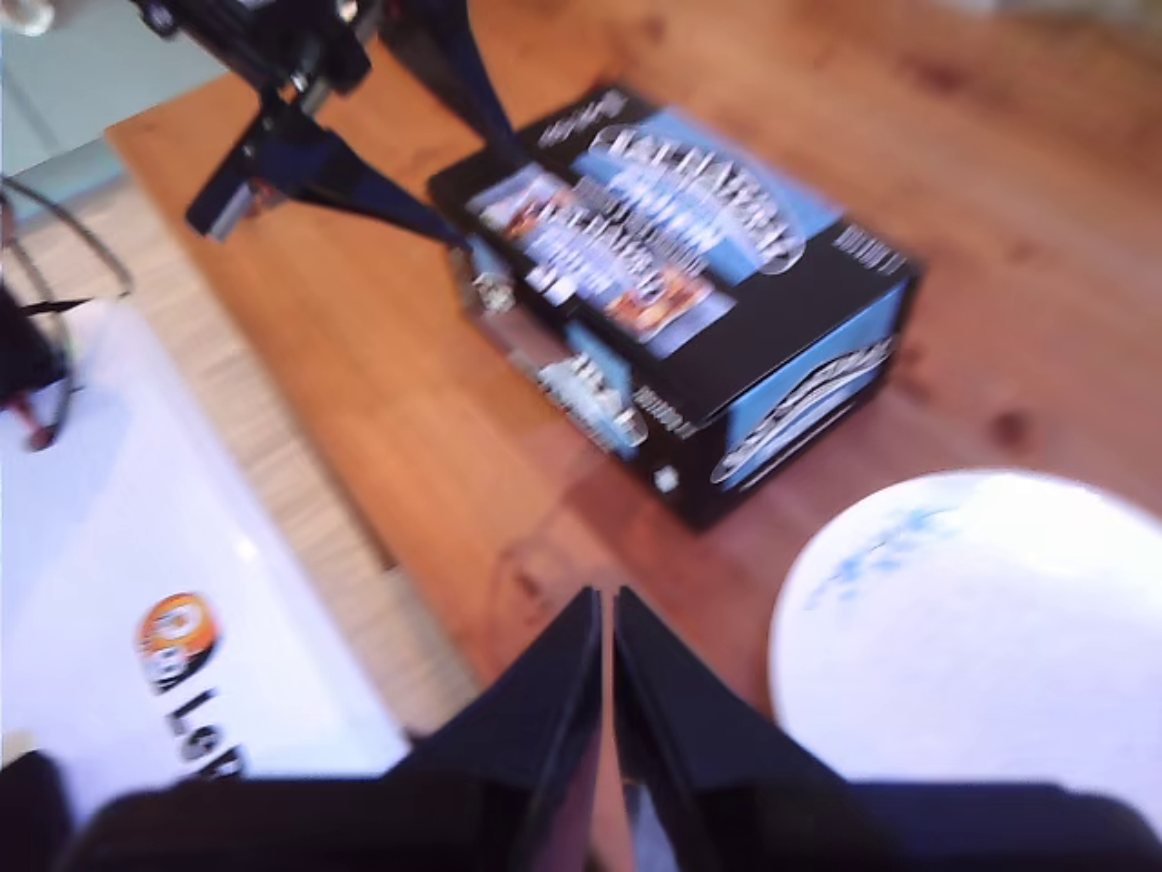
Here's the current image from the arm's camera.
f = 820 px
Operator: Width of the box please. Give it in centimeters. Round it.
Robot: 23
